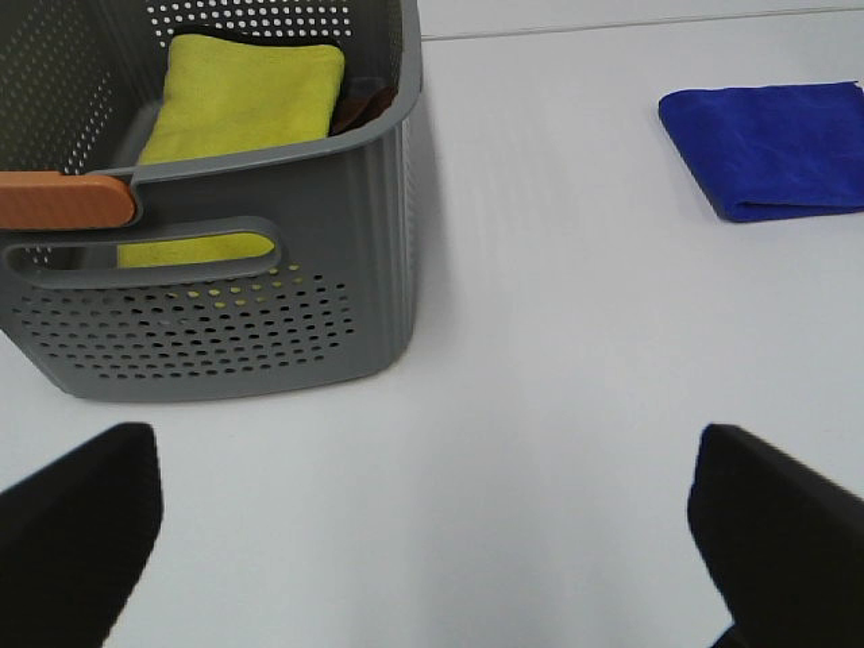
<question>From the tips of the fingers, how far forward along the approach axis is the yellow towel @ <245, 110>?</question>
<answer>Ignoring sideways offset, the yellow towel @ <245, 110> is ahead of the fingertips along the gripper's axis by 41.7 cm.</answer>
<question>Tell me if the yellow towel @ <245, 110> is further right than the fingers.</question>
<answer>no</answer>
